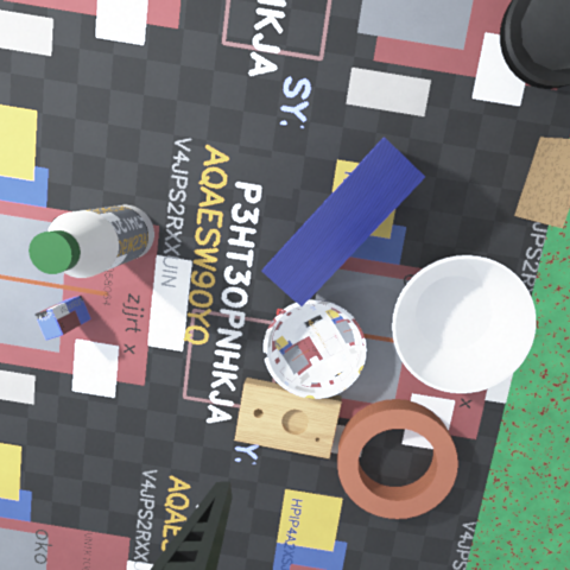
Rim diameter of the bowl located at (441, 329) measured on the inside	11.7 cm
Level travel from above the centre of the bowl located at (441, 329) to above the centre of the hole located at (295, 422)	18.4 cm
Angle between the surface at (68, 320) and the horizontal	90°
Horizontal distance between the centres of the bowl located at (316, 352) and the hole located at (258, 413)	8.9 cm
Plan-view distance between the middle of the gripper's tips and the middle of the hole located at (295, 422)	16.7 cm
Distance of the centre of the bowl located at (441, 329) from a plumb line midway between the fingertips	9.4 cm
